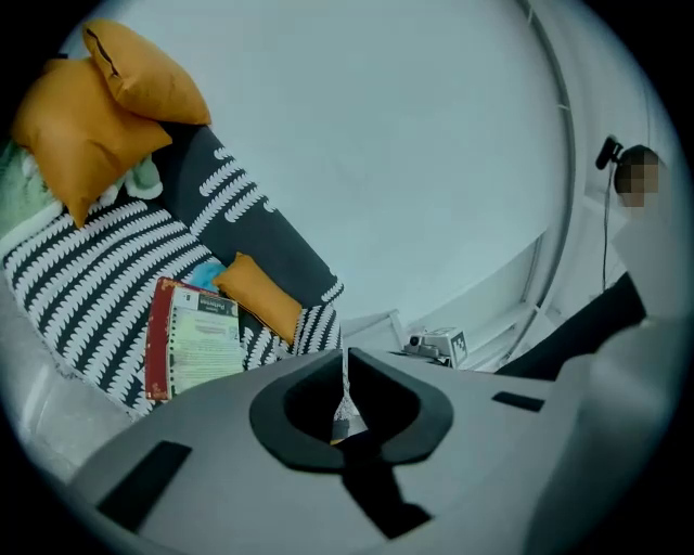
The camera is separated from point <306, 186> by 57.0 cm.
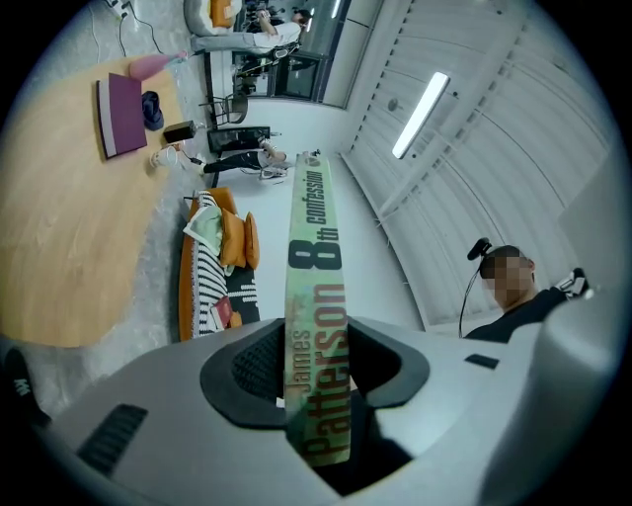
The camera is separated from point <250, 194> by 219.3 cm.
